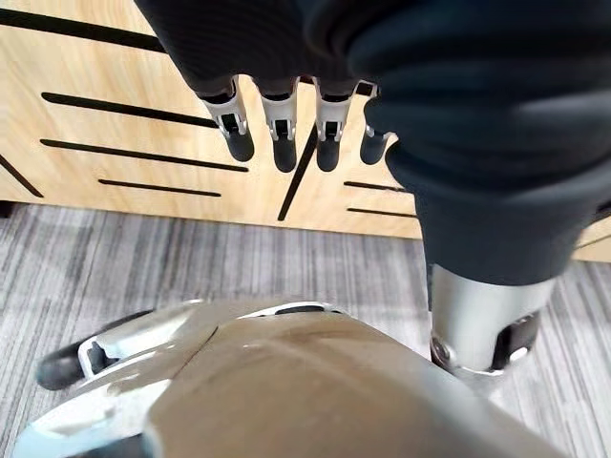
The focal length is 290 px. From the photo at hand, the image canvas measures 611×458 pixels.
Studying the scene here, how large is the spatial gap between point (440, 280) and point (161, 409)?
5.25 inches

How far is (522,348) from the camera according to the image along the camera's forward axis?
8.7 centimetres

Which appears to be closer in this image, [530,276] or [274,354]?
[530,276]

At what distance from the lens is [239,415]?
124 mm

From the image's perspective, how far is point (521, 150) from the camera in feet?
0.153

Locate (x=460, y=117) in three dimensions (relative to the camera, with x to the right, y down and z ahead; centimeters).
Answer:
(2.4, -2.0, 4.8)

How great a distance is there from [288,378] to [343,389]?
1.11 inches

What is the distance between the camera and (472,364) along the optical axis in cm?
9.2

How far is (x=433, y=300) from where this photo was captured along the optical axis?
0.294ft

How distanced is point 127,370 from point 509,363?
17.9 centimetres

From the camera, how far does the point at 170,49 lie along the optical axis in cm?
7.0

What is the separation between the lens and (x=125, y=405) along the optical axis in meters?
0.137

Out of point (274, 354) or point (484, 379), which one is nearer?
point (484, 379)

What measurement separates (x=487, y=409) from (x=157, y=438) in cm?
13.6

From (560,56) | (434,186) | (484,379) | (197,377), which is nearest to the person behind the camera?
(560,56)

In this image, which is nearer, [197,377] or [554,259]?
[554,259]

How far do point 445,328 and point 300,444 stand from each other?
0.070 meters

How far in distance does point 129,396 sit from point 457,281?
153 mm

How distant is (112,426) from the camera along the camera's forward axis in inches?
5.20

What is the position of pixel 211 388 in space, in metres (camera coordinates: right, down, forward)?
(-0.050, 0.074, 0.140)

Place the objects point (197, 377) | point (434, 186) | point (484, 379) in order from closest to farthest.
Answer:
point (434, 186) < point (484, 379) < point (197, 377)

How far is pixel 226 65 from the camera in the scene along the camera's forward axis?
0.234ft

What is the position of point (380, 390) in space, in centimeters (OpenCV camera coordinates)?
(2.9, 6.7, 12.5)
